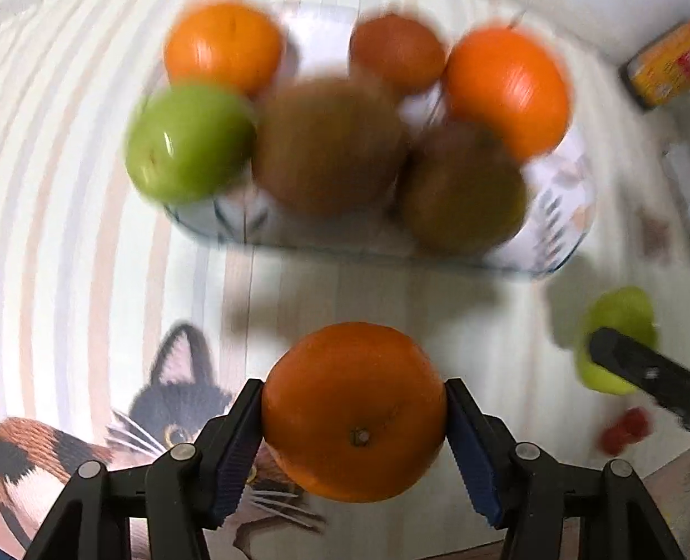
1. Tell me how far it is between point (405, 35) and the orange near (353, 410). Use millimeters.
My estimate is 166 mm.
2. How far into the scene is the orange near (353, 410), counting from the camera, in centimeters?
About 8.7 cm.
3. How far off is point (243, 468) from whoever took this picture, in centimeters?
That's 8.2 cm.
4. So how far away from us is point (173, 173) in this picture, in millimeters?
110 mm or so.
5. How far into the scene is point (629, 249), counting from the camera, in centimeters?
Depth: 22.0 cm.
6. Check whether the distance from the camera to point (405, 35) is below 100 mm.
No
